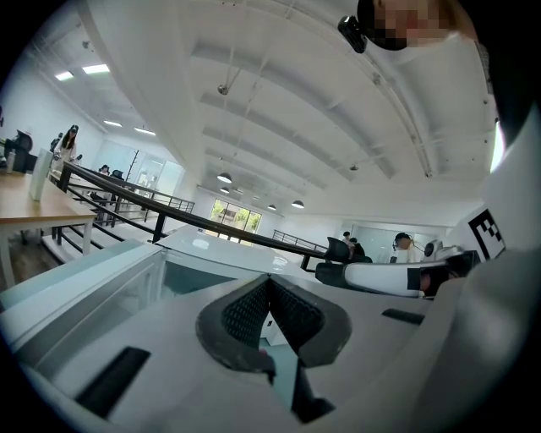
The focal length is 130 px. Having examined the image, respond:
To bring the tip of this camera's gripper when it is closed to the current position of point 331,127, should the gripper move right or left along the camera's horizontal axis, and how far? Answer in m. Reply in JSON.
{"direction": "right", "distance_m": 1.492}

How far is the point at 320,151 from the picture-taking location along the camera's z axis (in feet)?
11.977

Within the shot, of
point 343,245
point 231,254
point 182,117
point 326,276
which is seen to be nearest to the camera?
point 231,254

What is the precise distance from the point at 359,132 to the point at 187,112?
436.0cm

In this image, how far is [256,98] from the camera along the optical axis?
2.382 meters

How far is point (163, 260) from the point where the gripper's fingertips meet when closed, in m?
0.260

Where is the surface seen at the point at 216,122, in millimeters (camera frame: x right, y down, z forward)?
(-1647, -2895, 3338)

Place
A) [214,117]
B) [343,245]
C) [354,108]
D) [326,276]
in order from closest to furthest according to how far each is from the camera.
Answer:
[326,276] < [343,245] < [354,108] < [214,117]

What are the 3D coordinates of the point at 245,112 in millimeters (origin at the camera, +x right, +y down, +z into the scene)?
(-631, -2714, 2830)

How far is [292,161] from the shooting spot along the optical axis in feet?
14.833

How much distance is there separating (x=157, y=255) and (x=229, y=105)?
155.33 inches

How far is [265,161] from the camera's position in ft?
15.896

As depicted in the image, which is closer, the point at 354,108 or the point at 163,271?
the point at 163,271

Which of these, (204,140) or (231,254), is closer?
(231,254)

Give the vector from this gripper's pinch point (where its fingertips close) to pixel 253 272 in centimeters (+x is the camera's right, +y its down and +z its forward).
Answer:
(-4.8, 9.0, 18.7)

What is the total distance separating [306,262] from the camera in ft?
4.193

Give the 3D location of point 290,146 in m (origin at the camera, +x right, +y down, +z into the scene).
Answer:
(0.671, -2.172, 3.794)

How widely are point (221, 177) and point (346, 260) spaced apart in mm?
4172

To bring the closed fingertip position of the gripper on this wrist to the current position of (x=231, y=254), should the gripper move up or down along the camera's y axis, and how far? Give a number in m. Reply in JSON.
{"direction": "down", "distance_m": 0.062}

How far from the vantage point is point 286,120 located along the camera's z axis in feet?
9.410

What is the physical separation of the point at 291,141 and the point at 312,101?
1.494 metres

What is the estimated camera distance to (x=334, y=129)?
8.516 ft

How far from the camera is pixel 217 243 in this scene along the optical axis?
418 mm

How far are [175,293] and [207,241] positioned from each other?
0.695 feet

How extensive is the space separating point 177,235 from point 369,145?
4009 millimetres

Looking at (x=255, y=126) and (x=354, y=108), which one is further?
(x=255, y=126)

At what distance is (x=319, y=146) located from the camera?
11.341ft
